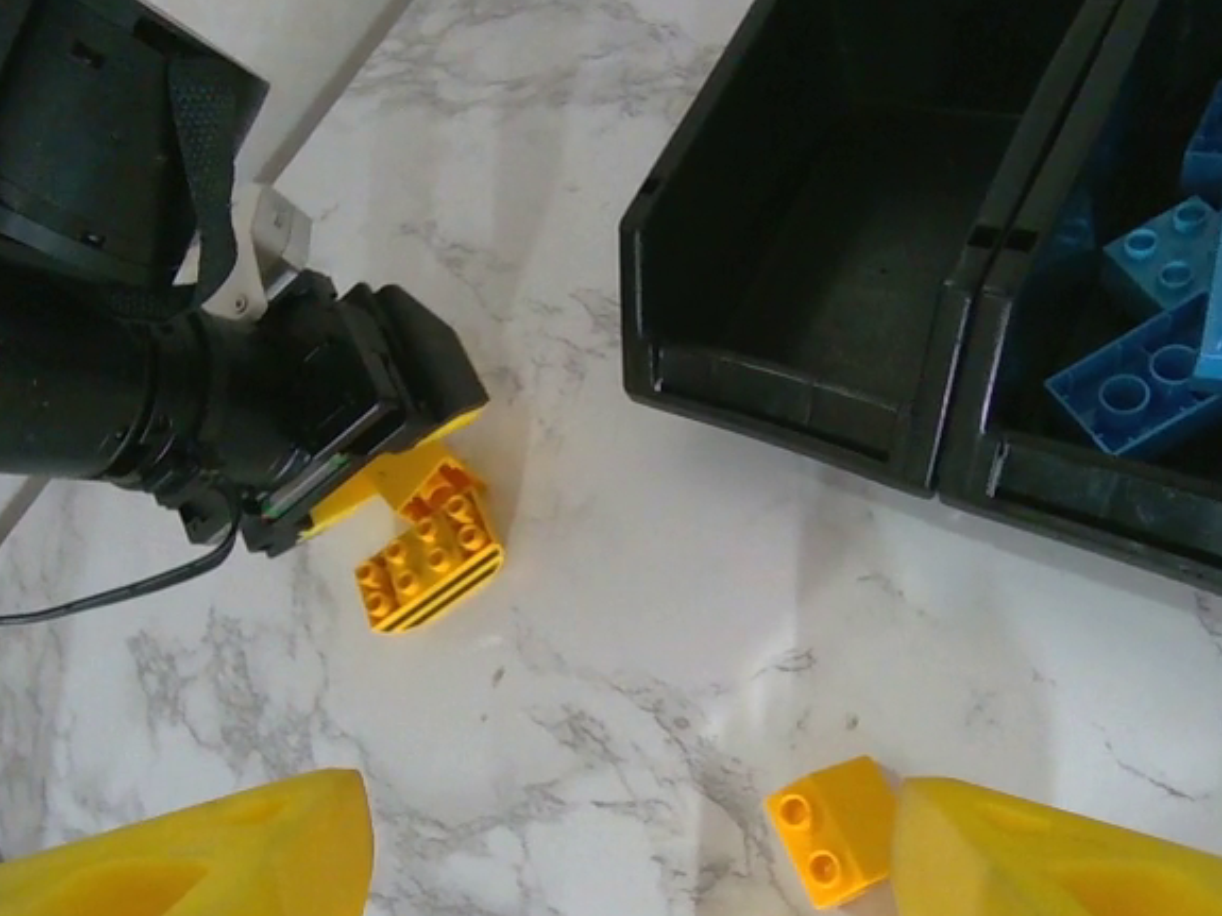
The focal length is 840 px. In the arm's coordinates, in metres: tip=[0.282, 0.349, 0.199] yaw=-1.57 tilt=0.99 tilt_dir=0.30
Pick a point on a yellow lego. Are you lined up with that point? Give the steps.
Yellow lego: at (834, 829)
Where the gripper would land if it went straight down: (874, 892)
Error right in the image ~ -0.008 m
Error up in the image ~ 0.015 m
Image right, in the arm's axes = (cos(yaw), sin(yaw)) = (cos(-1.57), sin(-1.57)) = (0.001, -1.000)
Image up, in the arm's axes = (-sin(yaw), cos(yaw)) = (1.000, 0.001)
Move = error right * image right + error up * image up = -0.008 * (0.001, -1.000) + 0.015 * (1.000, 0.001) = (0.015, 0.008) m
Goal = tip + move = (0.282, 0.349) + (0.015, 0.008) = (0.297, 0.357) m
Distance to move = sqrt(0.015**2 + 0.008**2) = 0.017 m
Lined up (within 0.02 m)? 0.017 < 0.02, so yes
